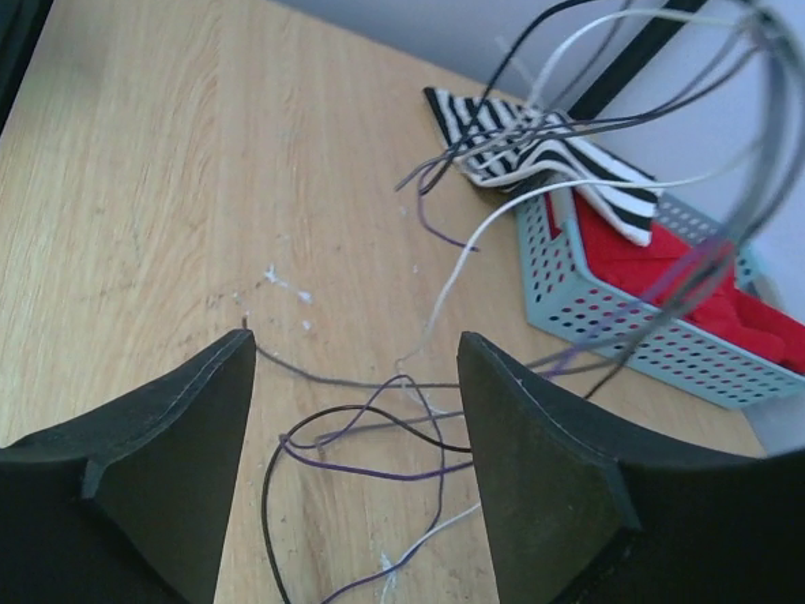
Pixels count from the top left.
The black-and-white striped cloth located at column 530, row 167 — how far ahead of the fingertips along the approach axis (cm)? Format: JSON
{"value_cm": 32.5}

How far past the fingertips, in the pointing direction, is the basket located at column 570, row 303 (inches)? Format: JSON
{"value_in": 7.5}

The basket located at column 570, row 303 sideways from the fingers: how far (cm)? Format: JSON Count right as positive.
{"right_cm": 17.1}

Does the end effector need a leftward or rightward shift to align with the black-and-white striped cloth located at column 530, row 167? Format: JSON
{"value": "right"}

